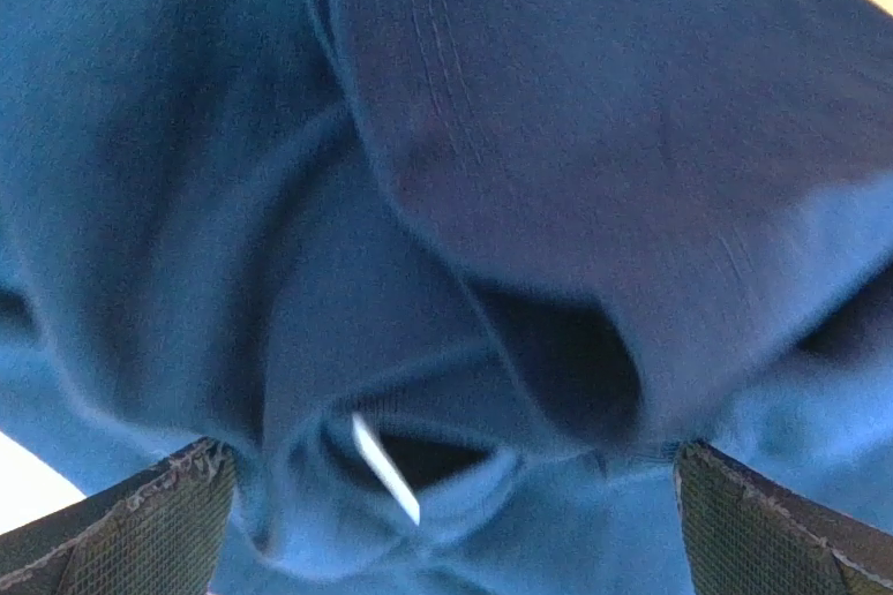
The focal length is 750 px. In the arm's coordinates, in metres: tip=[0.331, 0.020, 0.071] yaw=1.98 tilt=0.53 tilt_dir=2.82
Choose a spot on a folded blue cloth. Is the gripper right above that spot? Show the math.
Folded blue cloth: at (488, 249)
Where the gripper would land: (453, 454)
Gap right in the image ≈ 0.008 m
Gap up in the image ≈ 0.043 m
Image right, in the arm's axes = (cos(yaw), sin(yaw)) = (cos(1.98), sin(1.98)) = (-0.398, 0.917)
Image up, in the arm's axes = (-sin(yaw), cos(yaw)) = (-0.917, -0.398)
Move = gap right * image right + gap up * image up = 0.008 * (-0.398, 0.917) + 0.043 * (-0.917, -0.398) = (-0.043, -0.010) m
New position = tip + move = (0.331, 0.020) + (-0.043, -0.010) = (0.288, 0.010) m
Distance to move = sqrt((-0.043)^2 + (-0.010)^2) = 0.044 m
Lined up (within 0.02 m)? 0.044 >= 0.02, so no
